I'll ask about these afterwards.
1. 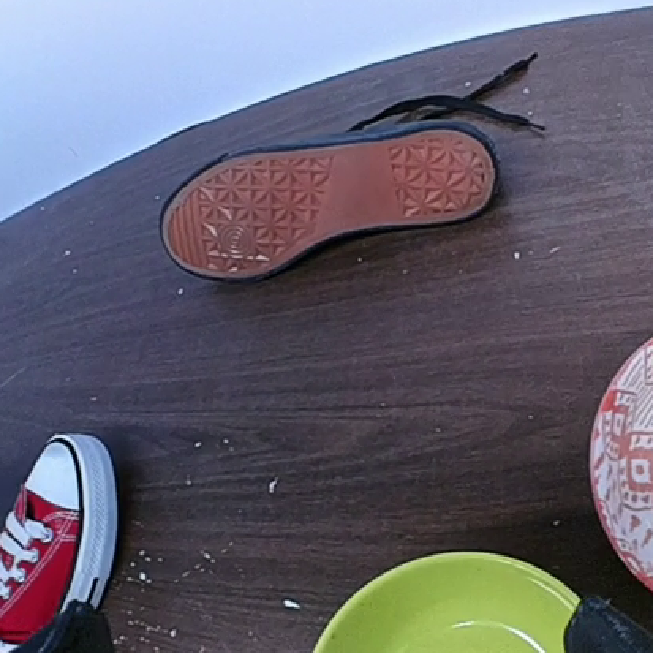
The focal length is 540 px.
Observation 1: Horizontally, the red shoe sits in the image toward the left.
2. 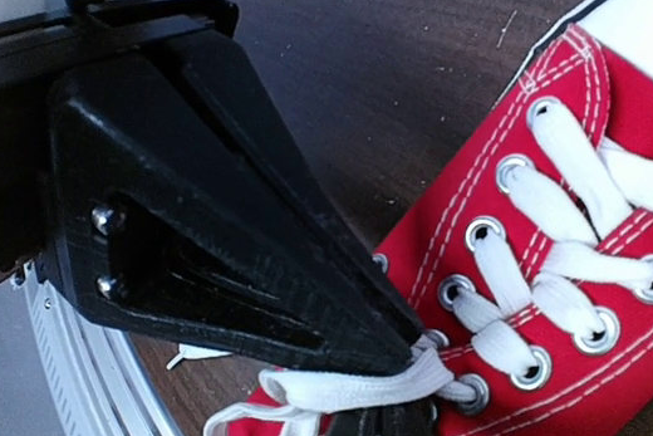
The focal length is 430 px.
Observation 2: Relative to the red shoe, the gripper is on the left.
